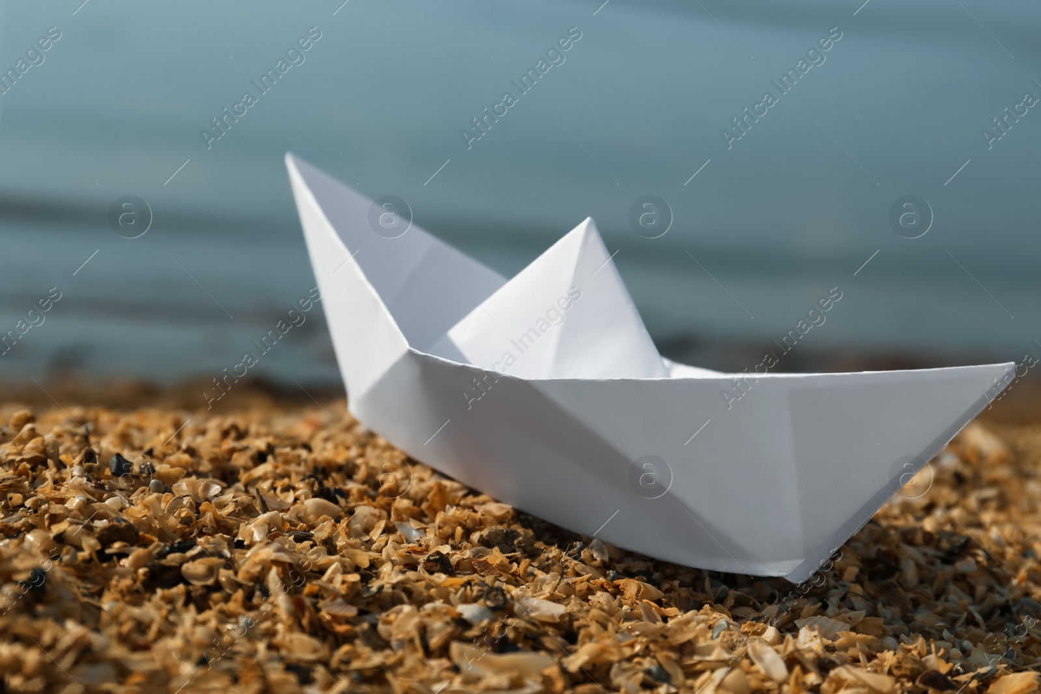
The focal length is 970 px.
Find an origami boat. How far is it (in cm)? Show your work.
Position in the image: (609, 399)
Edge pixels: (323, 300), (895, 492)
Span in pixels = √((895 − 323)² + (492 − 300)²) = 603 px
Physical span ≈ 14.5 cm
Depth = focal length × physical span / span in pixels = 970 × 14.5 / 603 = 23.3 cm
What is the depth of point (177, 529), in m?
0.213
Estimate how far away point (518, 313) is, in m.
0.268
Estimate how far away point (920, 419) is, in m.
0.209
